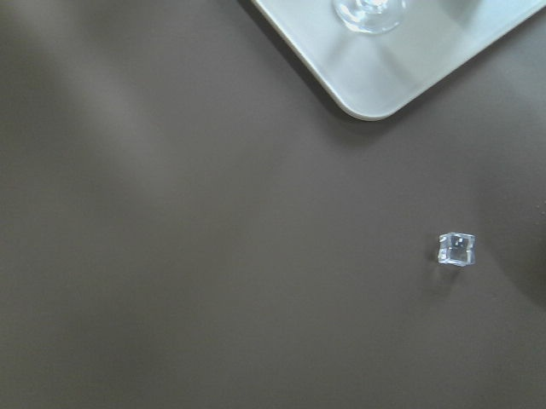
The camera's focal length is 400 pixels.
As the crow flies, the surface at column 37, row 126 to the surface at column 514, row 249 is 38.8 centimetres.
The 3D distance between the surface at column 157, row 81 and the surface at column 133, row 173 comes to 7.9 centimetres.
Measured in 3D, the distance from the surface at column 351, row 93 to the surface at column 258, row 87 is 7.7 centimetres.
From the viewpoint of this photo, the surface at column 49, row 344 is 27.5 centimetres away.
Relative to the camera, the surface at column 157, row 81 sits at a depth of 32.1 centimetres.
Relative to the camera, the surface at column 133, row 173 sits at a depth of 30.4 centimetres.
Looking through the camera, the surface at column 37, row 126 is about 30.5 centimetres away.
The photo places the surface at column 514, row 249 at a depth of 32.0 centimetres.
